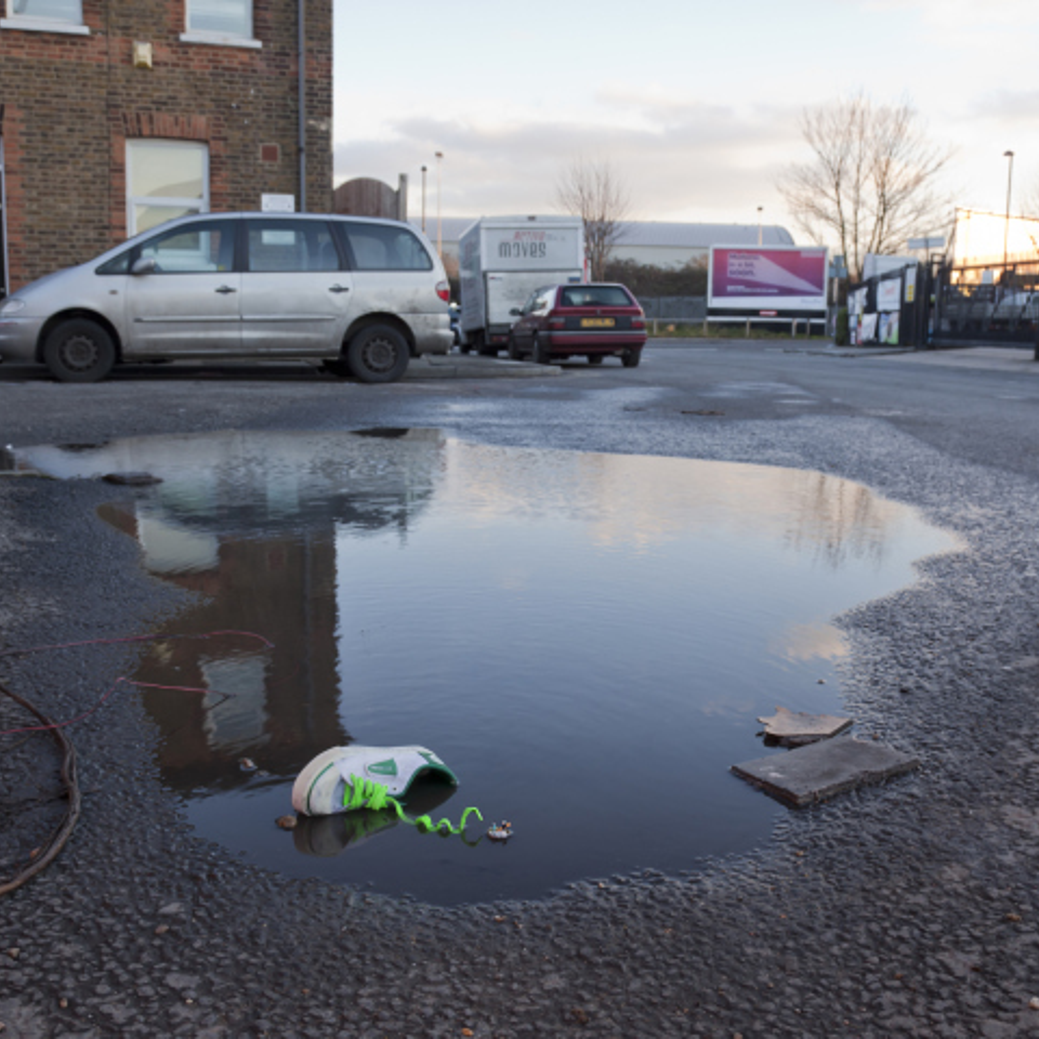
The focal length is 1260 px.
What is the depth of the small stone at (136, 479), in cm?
688.3
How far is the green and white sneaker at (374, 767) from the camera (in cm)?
264.1
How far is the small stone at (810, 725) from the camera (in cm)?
309.6
